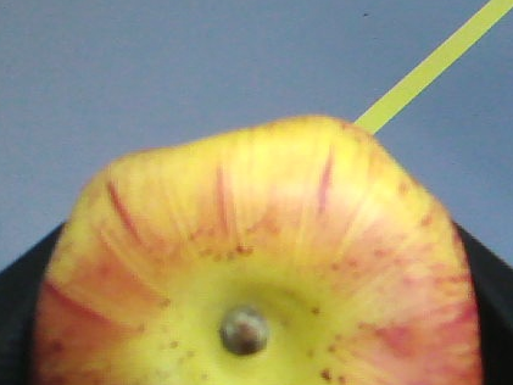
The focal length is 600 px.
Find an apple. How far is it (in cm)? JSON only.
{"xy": [262, 271], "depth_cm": 8.4}
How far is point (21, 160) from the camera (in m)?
1.401
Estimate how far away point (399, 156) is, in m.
1.267
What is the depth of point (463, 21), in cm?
149.2
